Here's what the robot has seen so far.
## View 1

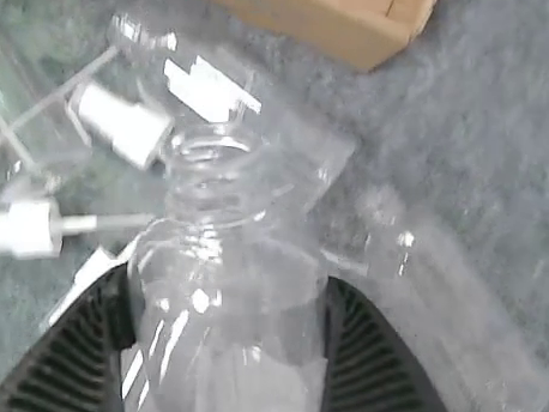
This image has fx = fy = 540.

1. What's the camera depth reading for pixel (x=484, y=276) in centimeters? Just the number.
26.6
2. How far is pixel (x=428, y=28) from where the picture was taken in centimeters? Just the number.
26.3
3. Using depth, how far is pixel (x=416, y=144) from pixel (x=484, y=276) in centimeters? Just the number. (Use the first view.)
7.2
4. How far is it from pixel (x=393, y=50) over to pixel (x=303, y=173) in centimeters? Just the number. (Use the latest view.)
6.6
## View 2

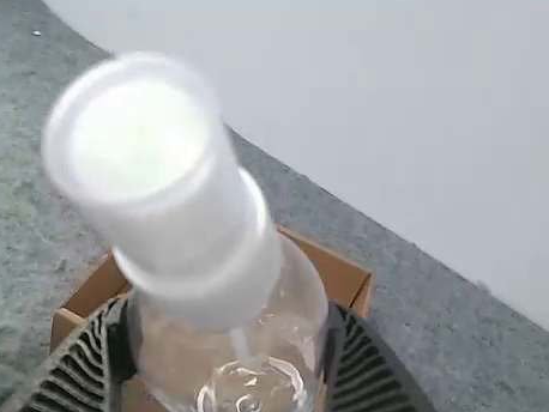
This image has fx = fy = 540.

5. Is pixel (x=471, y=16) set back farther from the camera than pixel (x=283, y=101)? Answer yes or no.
No.
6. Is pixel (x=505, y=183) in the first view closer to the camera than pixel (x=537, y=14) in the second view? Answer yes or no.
Yes.
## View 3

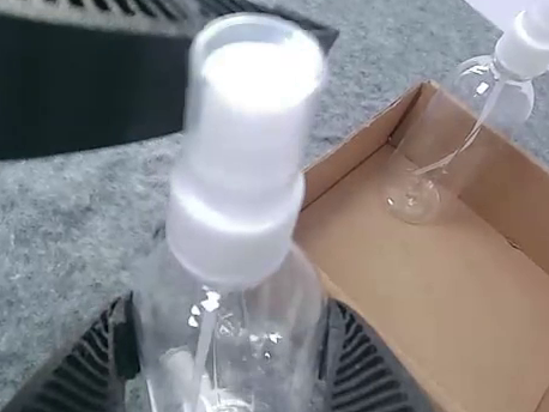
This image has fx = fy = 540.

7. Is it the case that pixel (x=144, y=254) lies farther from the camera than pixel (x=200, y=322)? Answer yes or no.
Yes.
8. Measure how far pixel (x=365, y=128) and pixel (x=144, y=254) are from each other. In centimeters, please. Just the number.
12.8
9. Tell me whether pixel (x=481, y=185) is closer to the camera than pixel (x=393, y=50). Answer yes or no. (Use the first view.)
No.
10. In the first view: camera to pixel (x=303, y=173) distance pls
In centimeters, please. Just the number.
25.1
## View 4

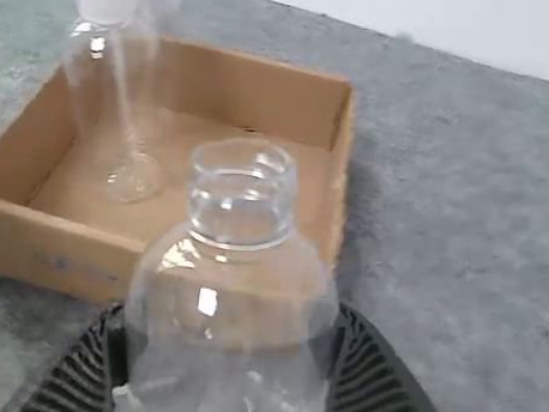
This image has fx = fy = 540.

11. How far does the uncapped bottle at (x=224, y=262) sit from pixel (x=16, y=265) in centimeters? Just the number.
17.0
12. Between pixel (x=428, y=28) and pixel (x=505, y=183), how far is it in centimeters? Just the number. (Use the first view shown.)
8.4
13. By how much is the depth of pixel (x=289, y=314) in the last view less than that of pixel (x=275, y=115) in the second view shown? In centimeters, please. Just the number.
42.1
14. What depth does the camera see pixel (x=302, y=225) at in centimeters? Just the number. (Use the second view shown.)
47.7
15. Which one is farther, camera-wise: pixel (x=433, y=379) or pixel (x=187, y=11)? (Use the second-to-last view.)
pixel (x=433, y=379)
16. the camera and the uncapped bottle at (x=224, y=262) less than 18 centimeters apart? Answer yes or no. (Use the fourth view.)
Yes.
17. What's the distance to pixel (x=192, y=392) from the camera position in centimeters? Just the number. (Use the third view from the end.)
11.1
